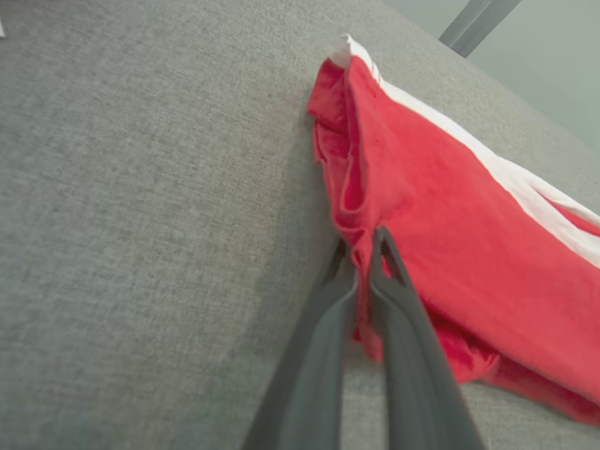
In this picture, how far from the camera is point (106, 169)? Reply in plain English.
It's roughly 12.2 centimetres from the lens.

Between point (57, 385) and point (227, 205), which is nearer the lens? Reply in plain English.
Point (57, 385) sits closer.

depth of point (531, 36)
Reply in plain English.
Its depth is about 56.5 centimetres.

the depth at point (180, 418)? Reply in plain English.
About 10.3 centimetres from the camera.

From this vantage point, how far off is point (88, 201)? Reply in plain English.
It's 11.6 centimetres away.

